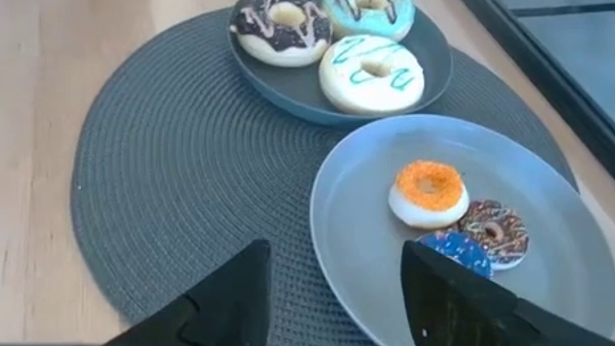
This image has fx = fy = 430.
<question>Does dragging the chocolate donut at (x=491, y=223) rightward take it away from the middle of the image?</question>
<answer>yes</answer>
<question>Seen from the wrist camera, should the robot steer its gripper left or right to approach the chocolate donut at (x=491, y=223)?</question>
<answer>right</answer>
